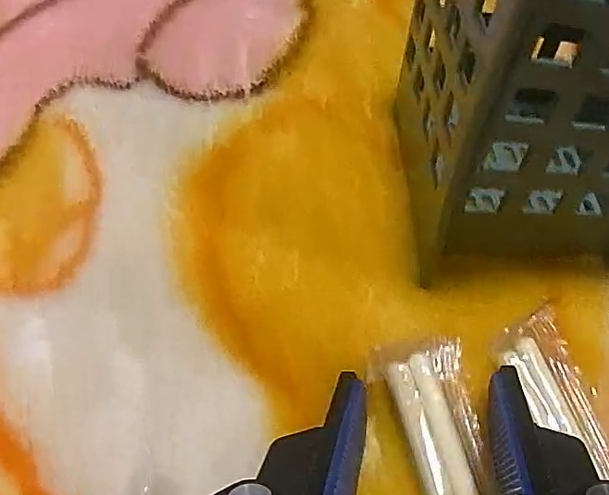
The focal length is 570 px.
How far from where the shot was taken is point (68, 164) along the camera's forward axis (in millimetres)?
153

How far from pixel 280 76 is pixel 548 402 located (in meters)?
0.125

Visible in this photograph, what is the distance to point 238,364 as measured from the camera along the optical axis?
0.408 ft

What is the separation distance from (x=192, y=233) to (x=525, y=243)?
0.275ft

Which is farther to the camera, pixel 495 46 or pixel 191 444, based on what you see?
pixel 191 444

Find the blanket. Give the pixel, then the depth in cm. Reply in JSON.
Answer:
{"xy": [68, 262], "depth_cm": 13.6}

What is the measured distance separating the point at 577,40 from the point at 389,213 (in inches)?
2.92

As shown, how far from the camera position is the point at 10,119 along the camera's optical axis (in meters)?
0.163

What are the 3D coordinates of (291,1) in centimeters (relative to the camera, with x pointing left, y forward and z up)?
(0.8, 20.2, 9.2)

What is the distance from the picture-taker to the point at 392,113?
17.0 centimetres

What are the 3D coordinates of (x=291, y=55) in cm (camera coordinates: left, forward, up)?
(0.6, 18.3, 6.4)

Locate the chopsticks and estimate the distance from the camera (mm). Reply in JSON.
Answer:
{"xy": [447, 465], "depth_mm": 109}

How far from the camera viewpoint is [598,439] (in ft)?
0.377

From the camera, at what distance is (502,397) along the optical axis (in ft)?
0.331

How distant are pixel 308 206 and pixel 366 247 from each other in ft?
0.062

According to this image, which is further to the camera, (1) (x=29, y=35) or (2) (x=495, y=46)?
(1) (x=29, y=35)

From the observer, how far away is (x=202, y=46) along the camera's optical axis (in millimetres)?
184

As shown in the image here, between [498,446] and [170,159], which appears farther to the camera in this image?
[170,159]

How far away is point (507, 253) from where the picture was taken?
5.49 inches
